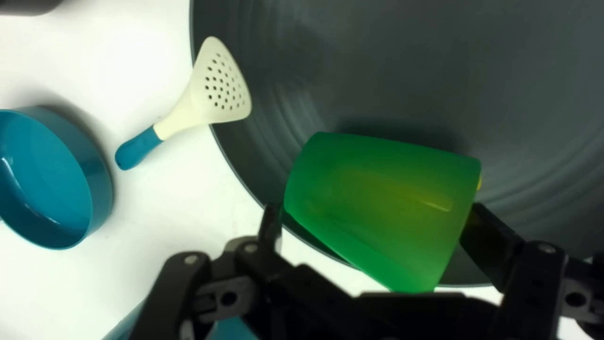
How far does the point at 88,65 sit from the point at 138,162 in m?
0.077

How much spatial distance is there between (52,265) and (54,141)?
0.459 feet

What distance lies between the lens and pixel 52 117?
0.251 meters

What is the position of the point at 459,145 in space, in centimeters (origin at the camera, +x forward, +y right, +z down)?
(20.1, 9.1, -1.5)

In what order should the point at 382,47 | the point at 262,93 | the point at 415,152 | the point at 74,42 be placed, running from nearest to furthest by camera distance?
the point at 415,152 < the point at 382,47 < the point at 262,93 < the point at 74,42

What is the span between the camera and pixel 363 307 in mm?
82

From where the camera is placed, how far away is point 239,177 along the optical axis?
8.28 inches

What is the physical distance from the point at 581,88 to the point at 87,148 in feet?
1.016

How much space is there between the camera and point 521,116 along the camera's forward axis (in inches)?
7.40

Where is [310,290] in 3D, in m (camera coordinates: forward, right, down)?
(0.089, 0.002, 0.031)

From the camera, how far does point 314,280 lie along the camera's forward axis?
0.093m

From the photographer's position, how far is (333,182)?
165 millimetres

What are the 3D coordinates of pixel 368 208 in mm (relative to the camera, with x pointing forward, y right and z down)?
(156, 29, 17)

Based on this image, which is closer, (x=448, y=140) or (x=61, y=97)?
(x=448, y=140)

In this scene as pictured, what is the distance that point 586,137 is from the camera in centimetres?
18.2

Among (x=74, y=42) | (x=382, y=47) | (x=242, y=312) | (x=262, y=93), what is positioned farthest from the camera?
(x=74, y=42)

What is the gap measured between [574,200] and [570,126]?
0.042 meters

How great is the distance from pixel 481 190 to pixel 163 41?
0.220 meters

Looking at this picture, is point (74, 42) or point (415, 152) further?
point (74, 42)

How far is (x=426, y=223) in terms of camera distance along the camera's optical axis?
0.145m

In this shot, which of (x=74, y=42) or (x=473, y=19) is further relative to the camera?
(x=74, y=42)

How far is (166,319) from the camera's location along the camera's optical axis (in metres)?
0.085

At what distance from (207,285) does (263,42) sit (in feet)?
0.485
